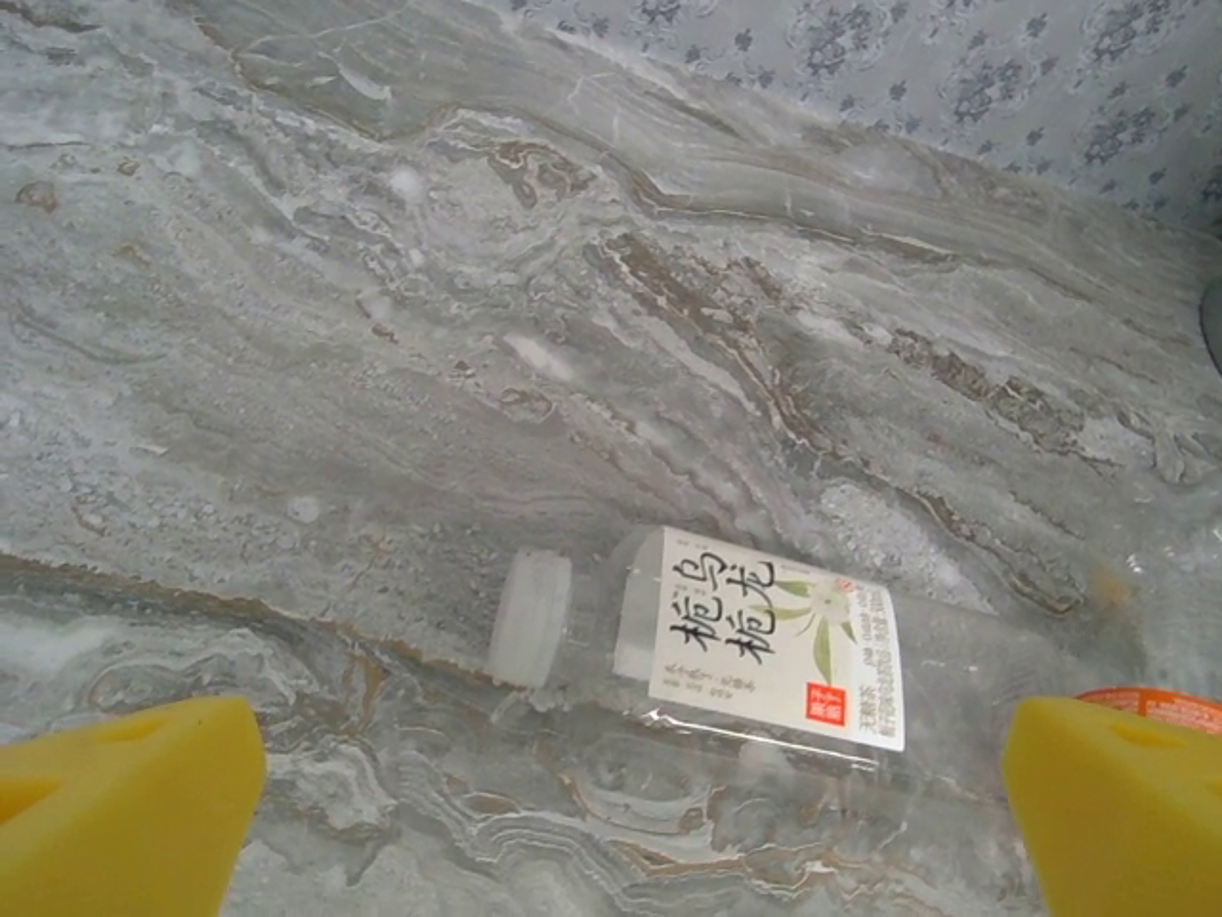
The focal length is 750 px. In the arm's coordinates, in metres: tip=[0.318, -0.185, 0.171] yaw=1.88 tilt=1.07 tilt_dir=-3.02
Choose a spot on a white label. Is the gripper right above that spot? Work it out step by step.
White label: pixel (774, 640)
Spot straight below the gripper: (458, 863)
Gap right in the picture ≈ 0.079 m
Gap up in the picture ≈ 0.058 m
Picture right, in the arm's axes = (cos(yaw), sin(yaw)) = (cos(1.88), sin(1.88)) = (-0.304, 0.953)
Picture up, in the arm's axes = (-sin(yaw), cos(yaw)) = (-0.953, -0.304)
Move = gap right * picture right + gap up * picture up = 0.079 * (-0.304, 0.953) + 0.058 * (-0.953, -0.304) = (-0.079, 0.058) m
New position = tip + move = (0.318, -0.185) + (-0.079, 0.058) = (0.239, -0.127) m
Length of the move = sqrt((-0.079)^2 + 0.058^2) = 0.098 m
Lined up (within 0.02 m)? 0.098 >= 0.02, so no
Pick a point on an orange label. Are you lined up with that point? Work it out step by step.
Orange label: pixel (1190, 711)
Spot straight below the gripper: (458, 863)
Gap right in the picture ≈ 0.224 m
Gap up in the picture ≈ 0.046 m
Picture right, in the arm's axes = (cos(yaw), sin(yaw)) = (cos(1.88), sin(1.88)) = (-0.304, 0.953)
Picture up, in the arm's axes = (-sin(yaw), cos(yaw)) = (-0.953, -0.304)
Move = gap right * picture right + gap up * picture up = 0.224 * (-0.304, 0.953) + 0.046 * (-0.953, -0.304) = (-0.112, 0.199) m
New position = tip + move = (0.318, -0.185) + (-0.112, 0.199) = (0.206, 0.014) m
Length of the move = sqrt((-0.112)^2 + 0.199^2) = 0.228 m
Lined up (within 0.02 m)? 0.228 >= 0.02, so no
